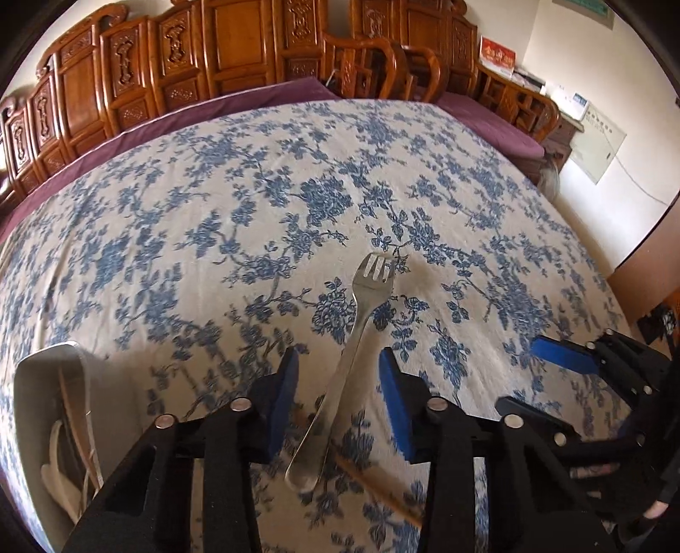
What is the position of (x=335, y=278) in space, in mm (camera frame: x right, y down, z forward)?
(-3, -8, 194)

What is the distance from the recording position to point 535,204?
289mm

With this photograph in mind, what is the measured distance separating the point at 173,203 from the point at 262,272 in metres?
0.148

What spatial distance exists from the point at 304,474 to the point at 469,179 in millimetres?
355

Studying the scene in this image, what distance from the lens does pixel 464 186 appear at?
0.279 metres

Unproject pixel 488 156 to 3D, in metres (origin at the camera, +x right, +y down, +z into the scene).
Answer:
(0.250, -0.223, 0.344)

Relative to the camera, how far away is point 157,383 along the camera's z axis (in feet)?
0.460

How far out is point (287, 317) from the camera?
0.174 m

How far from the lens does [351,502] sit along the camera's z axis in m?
0.116

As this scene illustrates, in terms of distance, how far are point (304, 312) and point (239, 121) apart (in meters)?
0.355

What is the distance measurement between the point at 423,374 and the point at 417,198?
179 millimetres

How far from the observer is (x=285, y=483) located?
12.0cm

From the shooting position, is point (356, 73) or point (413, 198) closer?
point (413, 198)

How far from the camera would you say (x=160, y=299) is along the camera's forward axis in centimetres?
17.2

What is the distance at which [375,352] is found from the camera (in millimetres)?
167

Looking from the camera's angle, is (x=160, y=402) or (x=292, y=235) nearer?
(x=160, y=402)

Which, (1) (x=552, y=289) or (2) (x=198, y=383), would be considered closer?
(2) (x=198, y=383)

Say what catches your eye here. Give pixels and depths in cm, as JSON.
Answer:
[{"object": "tablecloth", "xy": [191, 221], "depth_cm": 21.6}, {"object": "floral cloth", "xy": [212, 212], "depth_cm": 22.2}, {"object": "chopstick", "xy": [378, 484], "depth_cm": 12.3}, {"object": "fork", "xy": [344, 365], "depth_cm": 16.0}]
